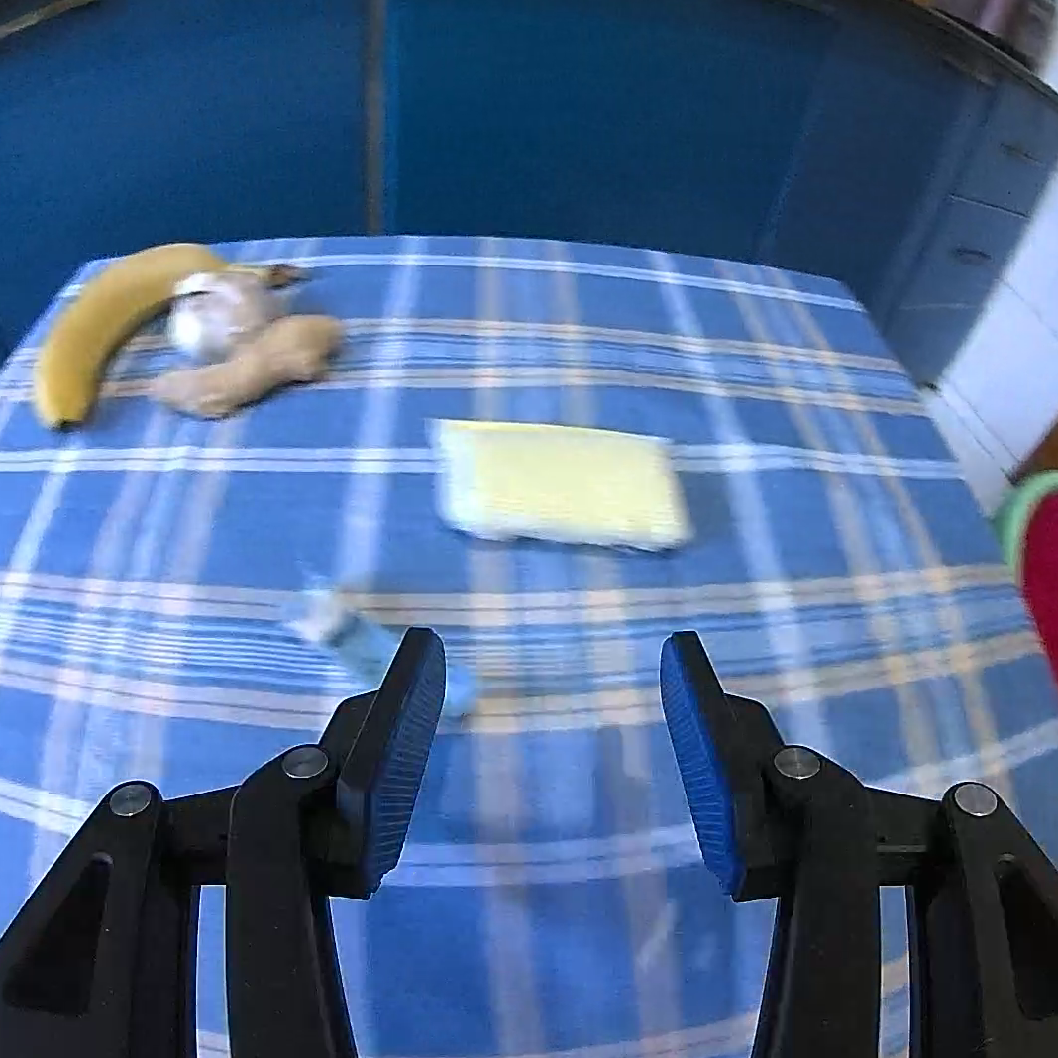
Operator: Between the blue plaid table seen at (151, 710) and the banana, which is further from where the shot was taken? Tell me briefly.
Robot: Probably the banana.
Operator: How far away does the small blue-grey wrapper sit from the point where this was shot? Tell me briefly.
Robot: The small blue-grey wrapper sits about 18.7 cm away.
Operator: Please estimate the real-world length of the pale yellow sponge, taking its longest visible dimension. Tell me briefly.
Robot: Roughly 9.0 cm.
Operator: Distance between the ginger root seen at (244, 374) and the blue plaid table please
Tell me briefly.
Robot: ~14.6 cm
Operator: Could you estimate how far the ginger root is from the camera? Tell me briefly.
Robot: Estimated at 23.9 cm.
